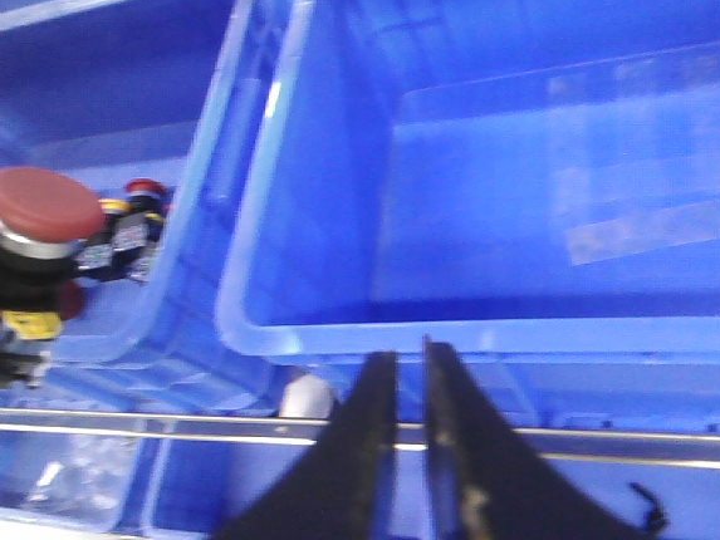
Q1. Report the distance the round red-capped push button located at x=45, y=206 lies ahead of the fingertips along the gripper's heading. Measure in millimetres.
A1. 98 millimetres

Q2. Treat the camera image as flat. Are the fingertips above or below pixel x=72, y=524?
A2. above

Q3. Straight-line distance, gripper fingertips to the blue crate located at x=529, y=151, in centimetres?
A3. 42.2 centimetres

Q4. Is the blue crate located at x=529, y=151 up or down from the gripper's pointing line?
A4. down

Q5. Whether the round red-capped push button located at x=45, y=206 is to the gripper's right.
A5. no

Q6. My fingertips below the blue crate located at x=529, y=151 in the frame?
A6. yes

